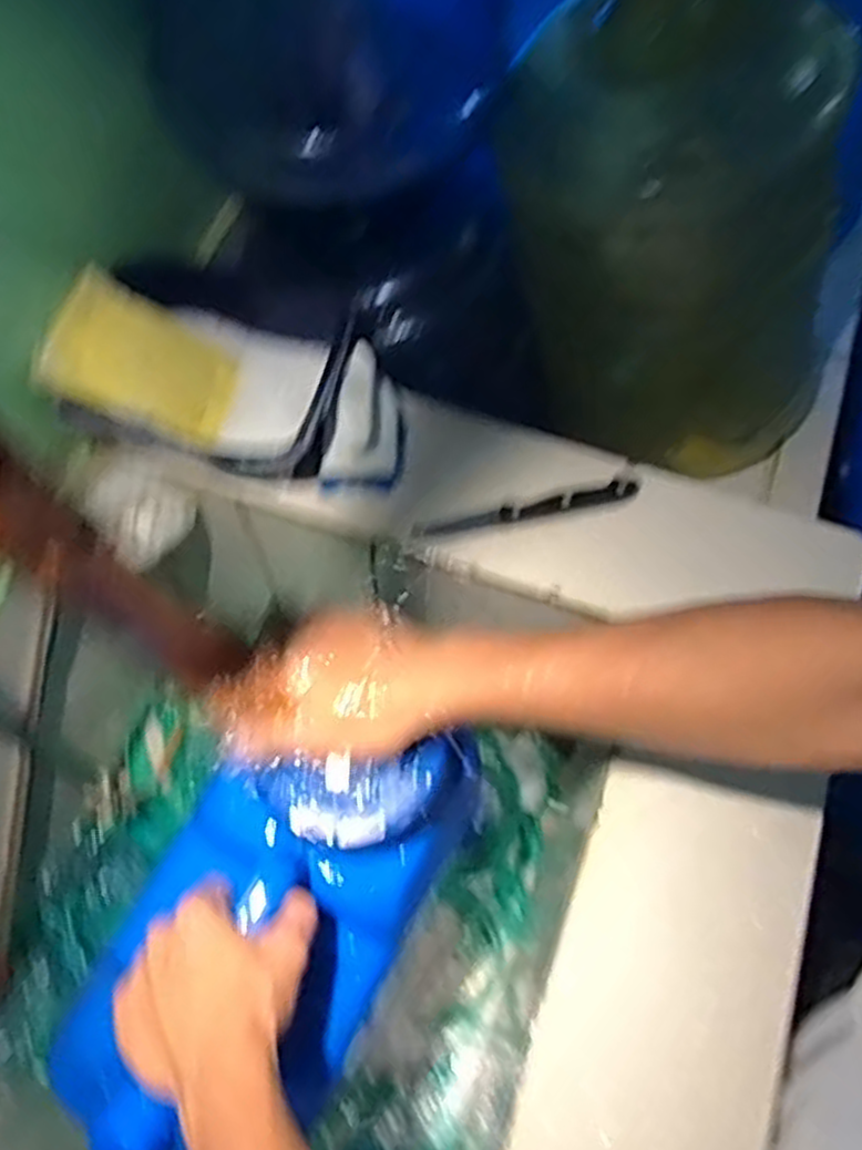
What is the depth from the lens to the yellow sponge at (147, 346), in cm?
65.3
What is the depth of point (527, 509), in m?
0.663
